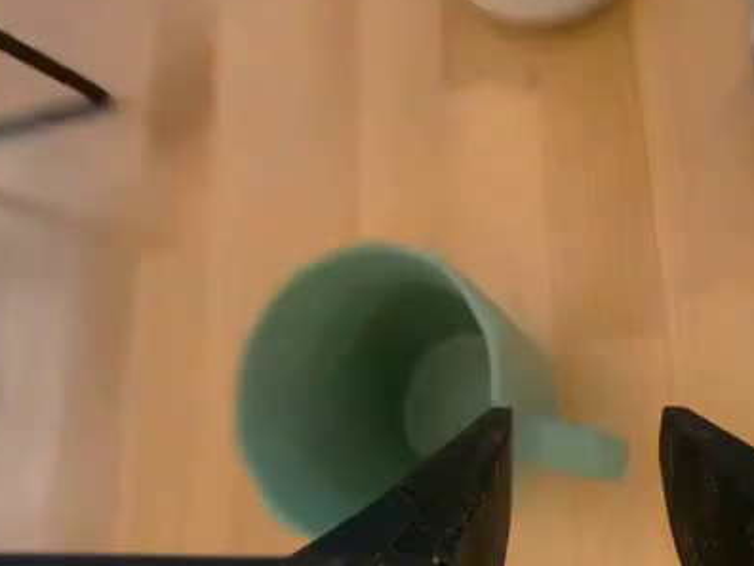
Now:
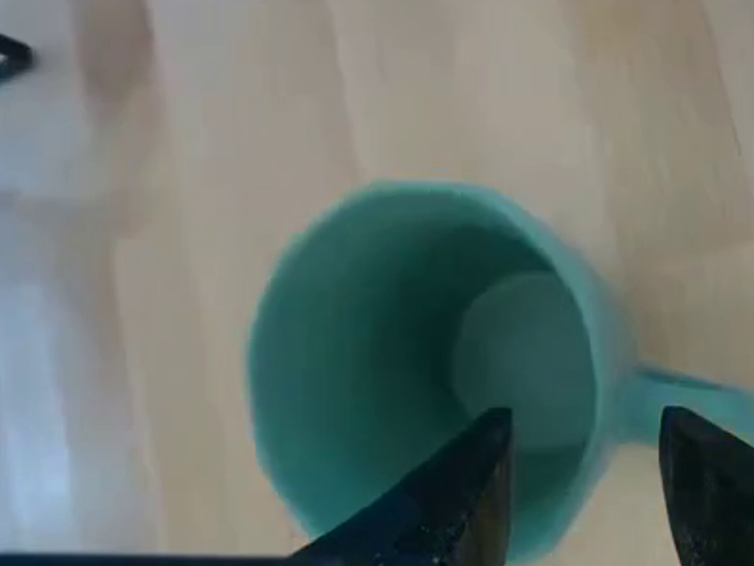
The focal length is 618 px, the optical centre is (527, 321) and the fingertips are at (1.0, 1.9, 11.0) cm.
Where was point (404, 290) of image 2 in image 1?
[375, 334]
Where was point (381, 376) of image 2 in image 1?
[347, 403]
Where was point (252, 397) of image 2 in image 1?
[240, 410]
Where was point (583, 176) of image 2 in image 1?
[535, 264]
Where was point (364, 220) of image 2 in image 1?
[352, 270]
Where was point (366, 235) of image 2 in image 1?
[352, 283]
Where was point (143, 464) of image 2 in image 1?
[123, 471]
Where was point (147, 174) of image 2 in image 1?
[181, 207]
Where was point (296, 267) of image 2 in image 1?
[296, 298]
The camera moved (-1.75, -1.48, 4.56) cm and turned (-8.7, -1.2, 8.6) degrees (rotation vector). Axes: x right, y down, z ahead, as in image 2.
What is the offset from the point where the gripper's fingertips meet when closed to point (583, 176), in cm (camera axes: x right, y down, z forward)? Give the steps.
Match in image 1: (535, 264)
Lens distortion: small
With the camera's turn undone = (535, 264) rotated by (8.7, 1.2, -8.6) degrees = (532, 166)
Parallax in x = 532 - 583 = -51 px
Pixels from centre = 532 - 527 = 5 px
Depth = (focal length × move right - pixels from centre × move ahead) / parallax = (618 × (-1.75) - 5 × 4.56) / (-51) = (-1081.5 - 22.8) / (-51) = -1104.3 / (-51) = 21.7 cm
Right of the camera = (x - centre x) × depth / focal length = (583 - 527) × 21.7 / 618 = 2.0 cm
Down from the camera = (y - centre y) × depth / focal length = (176 - 321) × 21.7 / 618 = -5.1 cm
From the fingertips = (right, down, depth) - fingertips = (2.0, -5.1, 21.7) - (1.0, 1.9, 11.0) = (1.0, -7.0, 10.7) cm
Between the fingers? no
